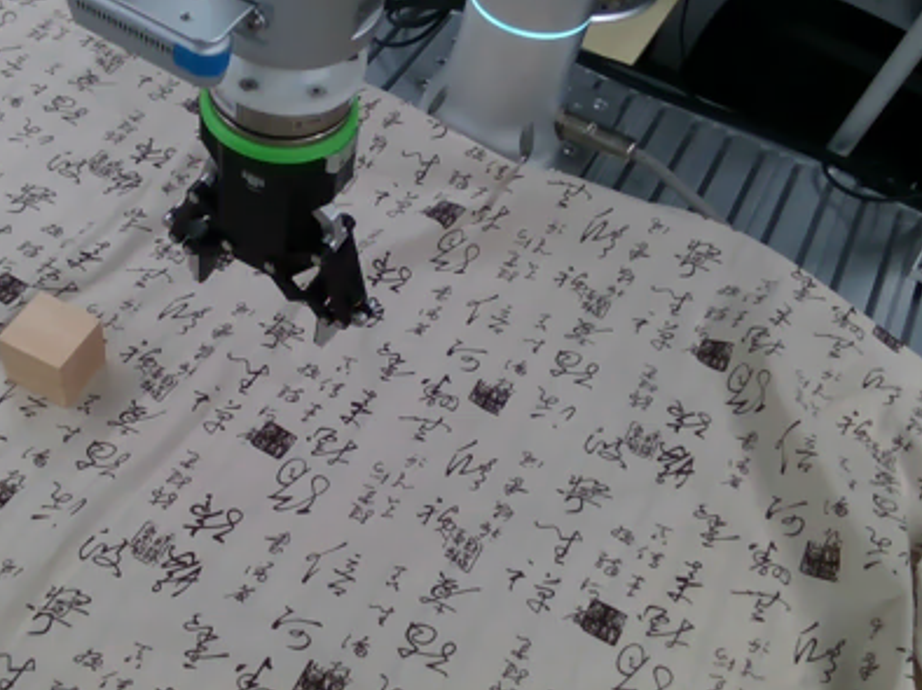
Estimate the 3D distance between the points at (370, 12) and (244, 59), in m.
0.066
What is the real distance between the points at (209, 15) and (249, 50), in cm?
2.7
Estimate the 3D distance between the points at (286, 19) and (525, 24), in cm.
57.3
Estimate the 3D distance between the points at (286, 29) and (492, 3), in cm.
56.9
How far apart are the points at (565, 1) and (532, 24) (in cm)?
3.7
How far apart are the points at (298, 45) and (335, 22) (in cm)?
2.1
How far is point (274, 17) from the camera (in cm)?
49.6
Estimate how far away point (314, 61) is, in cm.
51.9
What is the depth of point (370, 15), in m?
0.520
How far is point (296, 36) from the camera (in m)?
0.504
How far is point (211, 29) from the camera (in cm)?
52.1
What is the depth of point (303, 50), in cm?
51.2
